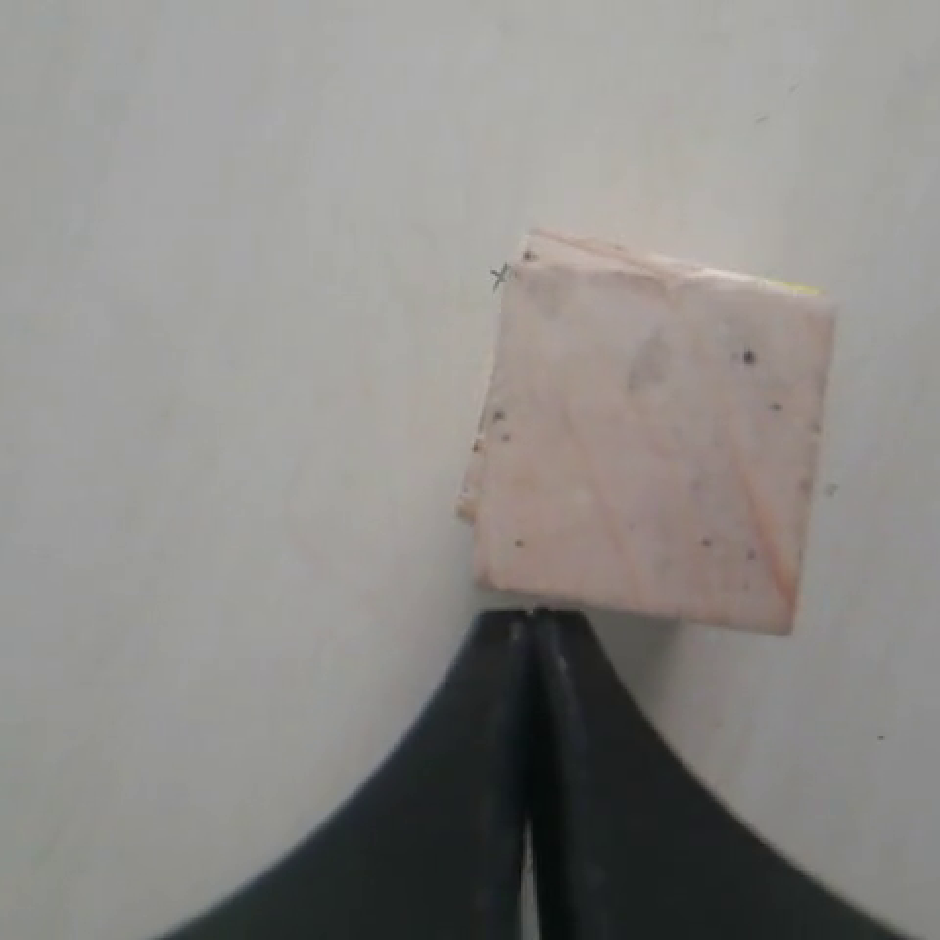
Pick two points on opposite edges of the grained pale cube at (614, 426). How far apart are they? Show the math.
True size ≈ 3.9 cm
Edge pixels: (484, 406), (815, 458)
Size in the image = sqrt((815 - 484)^2 + (458 - 406)^2) = 335 px
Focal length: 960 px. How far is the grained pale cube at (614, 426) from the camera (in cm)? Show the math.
Distance = focal length * true size / size in the image = 960 * 3.9 / 335 = 11.2 cm
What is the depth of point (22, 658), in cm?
36.2
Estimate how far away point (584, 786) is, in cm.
7.9
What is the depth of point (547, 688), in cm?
9.9
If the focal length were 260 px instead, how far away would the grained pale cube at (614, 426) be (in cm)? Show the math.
Distance = focal length * true size / size in the image = 260 * 3.9 / 335 = 3.0 cm
